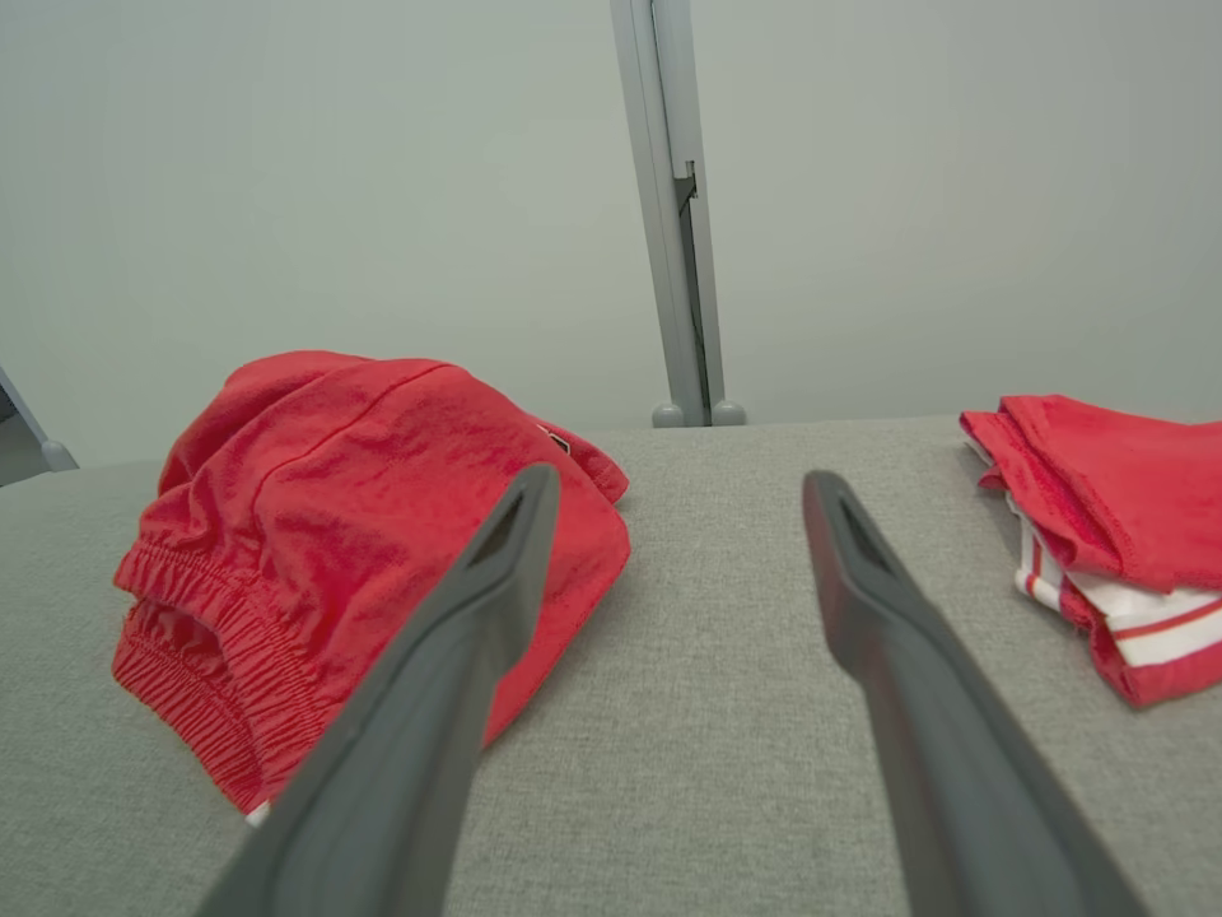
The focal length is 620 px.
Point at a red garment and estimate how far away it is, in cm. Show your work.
Position in the image: (349, 456)
Opposite edges: (210, 773), (484, 384)
Apparent span = sqrt((484 - 210)^2 + (773 - 384)^2) = 476 px
True span ≈ 16.5 cm
Distance = focal length * true span / apparent span = 620 * 16.5 / 476 = 21.5 cm
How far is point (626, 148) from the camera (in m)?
0.591
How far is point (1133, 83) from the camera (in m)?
0.503
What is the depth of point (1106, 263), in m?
0.578
